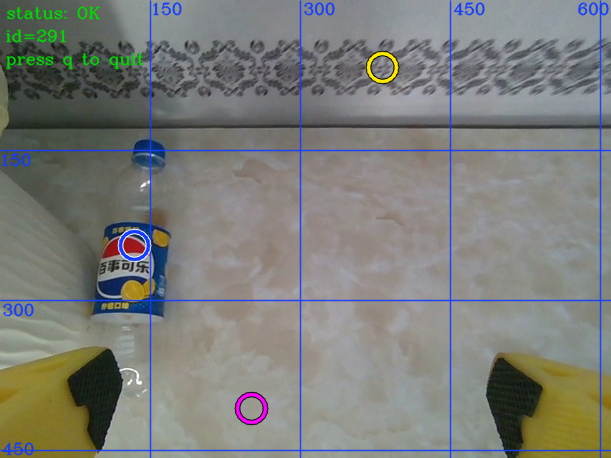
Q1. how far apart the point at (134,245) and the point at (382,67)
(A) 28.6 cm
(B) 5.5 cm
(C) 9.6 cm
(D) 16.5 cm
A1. A

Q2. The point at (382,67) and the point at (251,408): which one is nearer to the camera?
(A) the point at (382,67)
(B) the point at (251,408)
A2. B

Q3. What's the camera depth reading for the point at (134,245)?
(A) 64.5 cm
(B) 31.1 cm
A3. B

